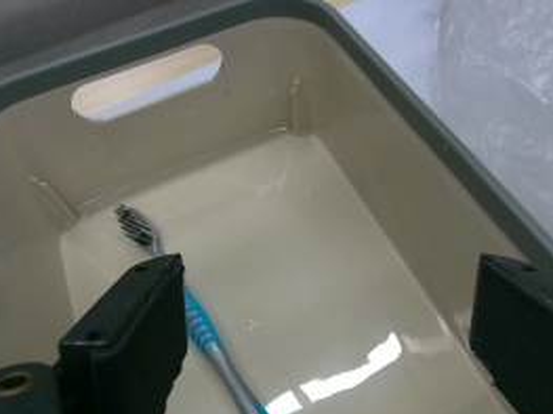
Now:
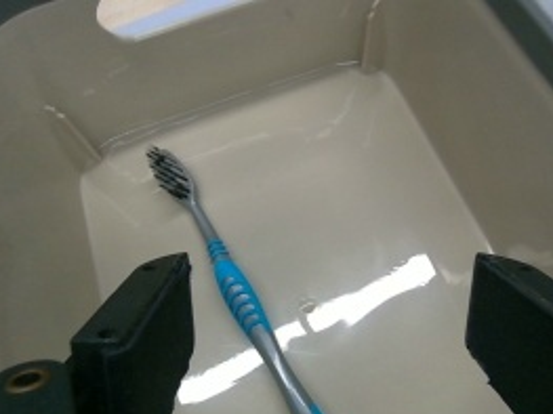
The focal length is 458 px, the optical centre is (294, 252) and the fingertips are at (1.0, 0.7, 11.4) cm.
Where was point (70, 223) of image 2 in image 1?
[50, 273]
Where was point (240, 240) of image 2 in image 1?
[197, 277]
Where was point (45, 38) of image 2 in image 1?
[30, 124]
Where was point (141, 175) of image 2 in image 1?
[111, 230]
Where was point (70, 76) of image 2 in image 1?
[51, 152]
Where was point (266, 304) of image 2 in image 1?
[218, 326]
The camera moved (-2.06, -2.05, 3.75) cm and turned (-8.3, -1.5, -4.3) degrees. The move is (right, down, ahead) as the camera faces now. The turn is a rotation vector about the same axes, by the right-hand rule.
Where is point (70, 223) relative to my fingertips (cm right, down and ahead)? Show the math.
Match in image 1: (50, 273)
Lens distortion: small
Corrected for the turn = (50, 273) rotated by (8.3, 1.5, 4.3) degrees = (65, 189)
Disparity in y = 189 - 223 = -34 px
Pixels from centre = 189 - 252 = -63 px
Depth = (focal length * move down - pixels from centre * move ahead) / disparity = (458 * (-2.05) - (-63) * 3.75) / (-34) = (-938.9 - (-236.25)) / (-34) = -702.65 / (-34) = 20.7 cm
Right of the camera = (x - centre x) * depth / focal length = (70 - 294) * 20.7 / 458 = -10.1 cm
Down from the camera = (y - centre y) * depth / focal length = (223 - 252) * 20.7 / 458 = -1.3 cm
From the fingertips = (right, down, depth) - fingertips = (-10.1, -1.3, 20.7) - (1.0, 0.7, 11.4) = (-11.1, -2.0, 9.3) cm
If I closed now, would that point be between the fingertips? no
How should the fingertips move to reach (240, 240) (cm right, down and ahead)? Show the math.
Match in image 1: (197, 277)
Lens distortion: small
Corrected for the turn = (197, 277) rotated by (8.3, 1.5, 4.3) degrees = (210, 204)
Disparity in y = 204 - 240 = -36 px
Pixels from centre = 204 - 252 = -48 px
Depth = (focal length * move down - pixels from centre * move ahead) / disparity = (458 * (-2.05) - (-48) * 3.75) / (-36) = (-938.9 - (-180)) / (-36) = -758.9 / (-36) = 21.1 cm
Right of the camera = (x - centre x) * depth / focal length = (240 - 294) * 21.1 / 458 = -2.5 cm
Down from the camera = (y - centre y) * depth / focal length = (240 - 252) * 21.1 / 458 = -0.6 cm
From the fingertips = (right, down, depth) - fingertips = (-2.5, -0.6, 21.1) - (1.0, 0.7, 11.4) = (-3.5, -1.3, 9.7) cm
If I closed now, would that point be between the fingertips? no
